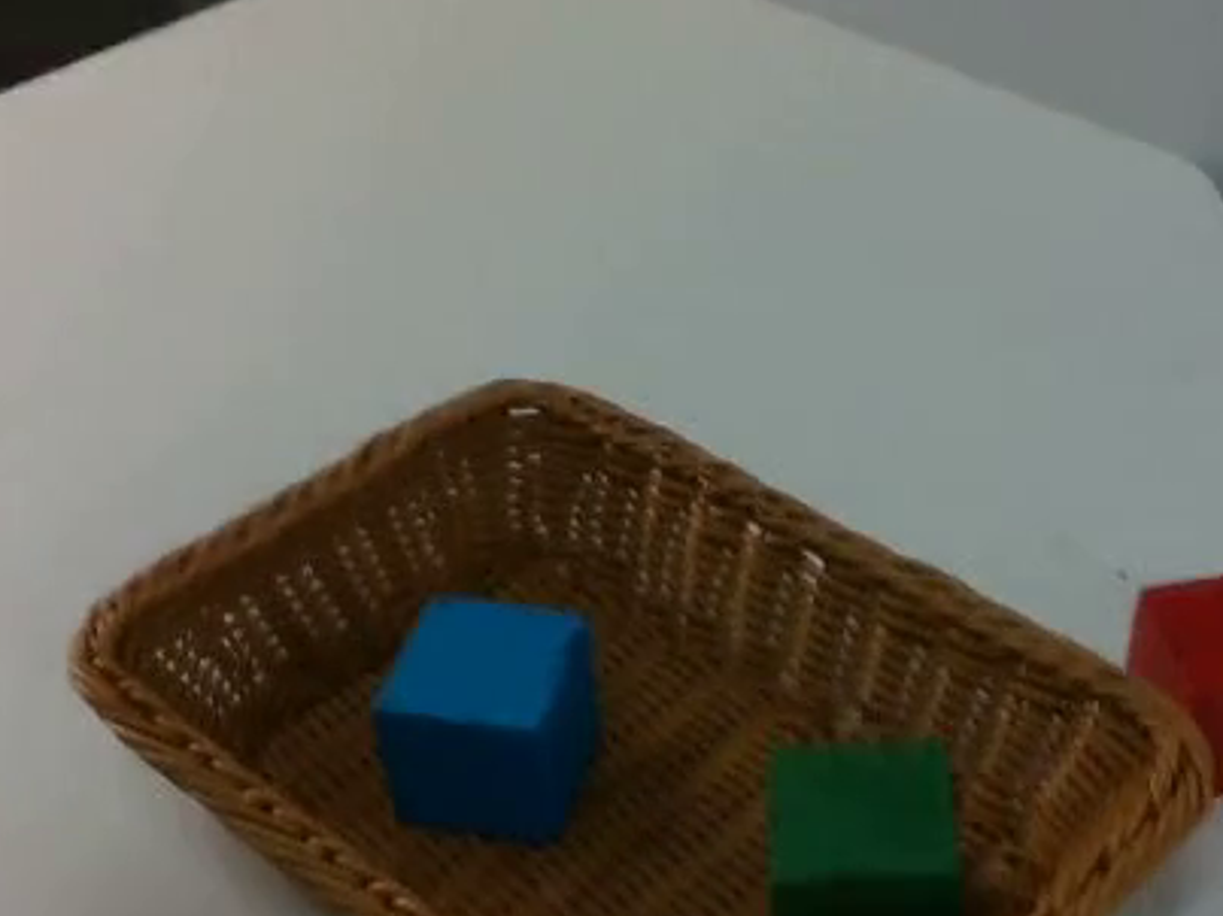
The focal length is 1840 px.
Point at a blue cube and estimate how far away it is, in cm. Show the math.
Position in the image: (487, 705)
Edge pixels: (469, 834), (502, 605)
Span in pixels = √((502 − 469)² + (834 − 605)²) = 231 px
Actual span ≈ 6.9 cm
Depth = focal length × actual span ÷ span in pixels = 1840 × 6.9 ÷ 231 = 55.0 cm
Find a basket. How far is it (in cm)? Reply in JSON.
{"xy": [754, 623], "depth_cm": 59.2}
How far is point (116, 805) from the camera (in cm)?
57.8
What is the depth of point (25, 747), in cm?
59.7
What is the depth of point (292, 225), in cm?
82.8
